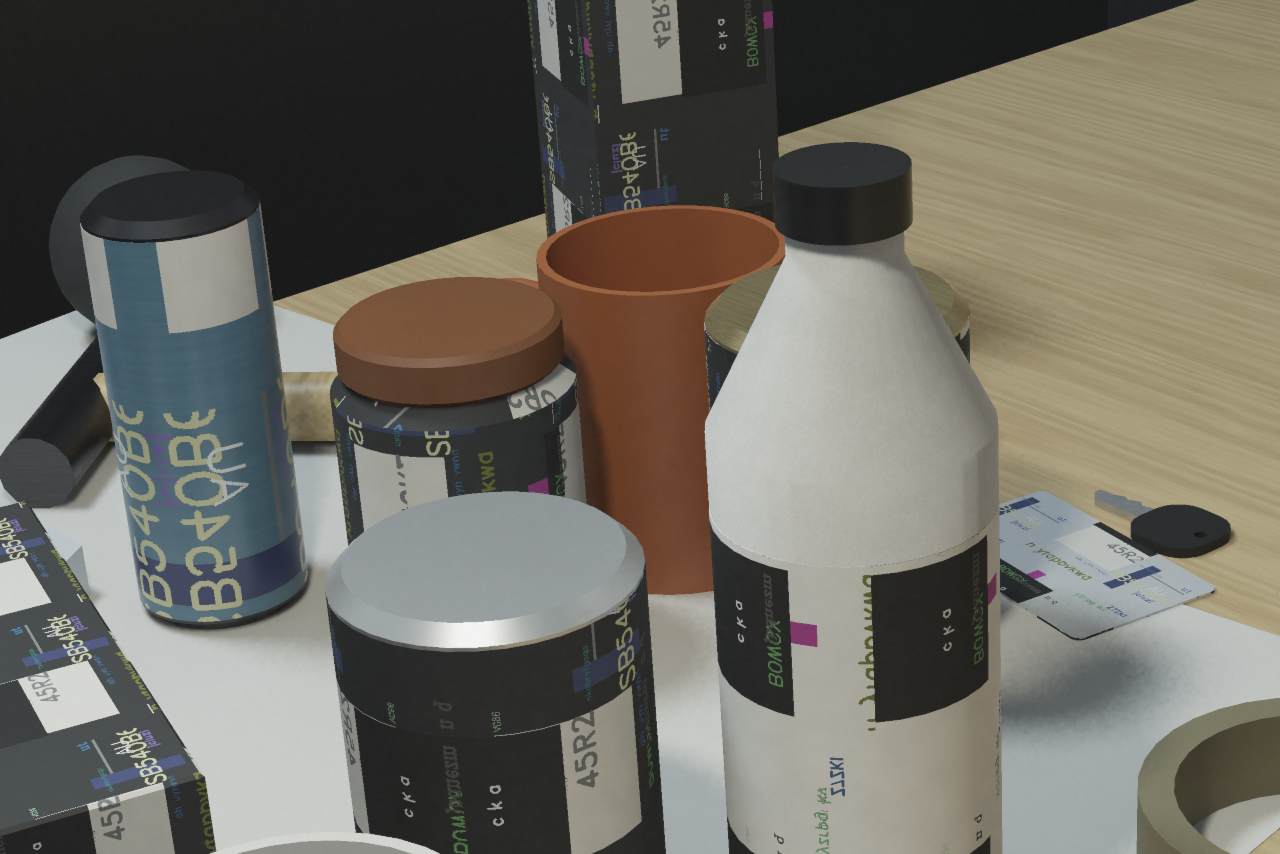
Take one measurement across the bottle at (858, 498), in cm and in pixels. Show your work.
Actual size ≈ 6.4 cm
Edges: (709, 501), (998, 496)
Size in pixels = √((998 - 709)² + (501 - 496)²) = 289 px
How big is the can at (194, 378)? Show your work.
Actual size ≈ 14.0 cm
Edges: (163, 172), (233, 626)
Size in pixels = √((233 - 163)² + (626 - 172)²) = 459 px
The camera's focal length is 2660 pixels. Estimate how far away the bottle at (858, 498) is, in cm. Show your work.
Distance from the camera = focal length · actual size / size in pixels = 2660 · 6.4 / 289 = 58.9 cm
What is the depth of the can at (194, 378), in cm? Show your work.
Distance from the camera = focal length · actual size / size in pixels = 2660 · 14.0 / 459 = 81.1 cm
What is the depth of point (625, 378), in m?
0.796
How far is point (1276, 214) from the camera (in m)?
1.094
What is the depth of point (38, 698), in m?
0.586
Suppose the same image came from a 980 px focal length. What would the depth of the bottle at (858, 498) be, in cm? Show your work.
Distance from the camera = focal length · actual size / size in pixels = 980 · 6.4 / 289 = 21.7 cm
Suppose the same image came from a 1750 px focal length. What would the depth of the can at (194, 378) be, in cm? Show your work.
Distance from the camera = focal length · actual size / size in pixels = 1750 · 14.0 / 459 = 53.4 cm
